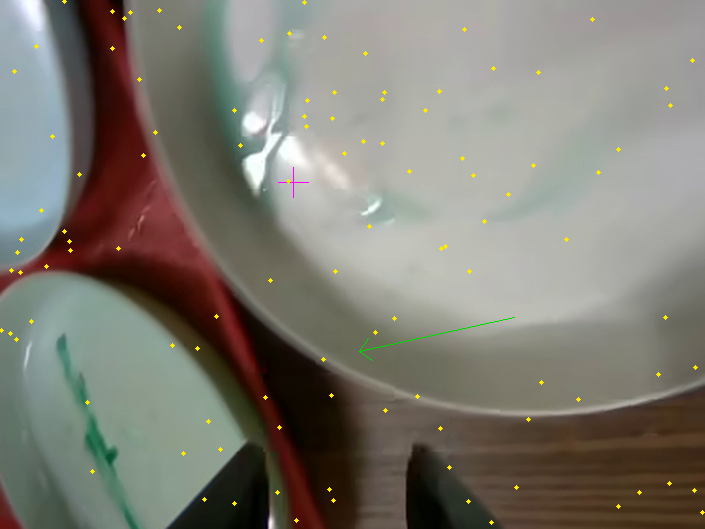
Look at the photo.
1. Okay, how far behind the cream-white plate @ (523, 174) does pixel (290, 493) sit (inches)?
~2.6 inches
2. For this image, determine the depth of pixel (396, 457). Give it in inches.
~7.3 inches
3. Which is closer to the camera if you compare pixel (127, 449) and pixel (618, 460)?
pixel (618, 460)
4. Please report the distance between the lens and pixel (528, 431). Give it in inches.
~6.4 inches
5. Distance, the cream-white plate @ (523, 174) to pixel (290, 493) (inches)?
~5.7 inches
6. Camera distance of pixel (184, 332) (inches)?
~7.7 inches
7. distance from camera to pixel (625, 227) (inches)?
~5.1 inches
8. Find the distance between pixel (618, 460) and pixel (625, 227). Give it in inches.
~2.7 inches
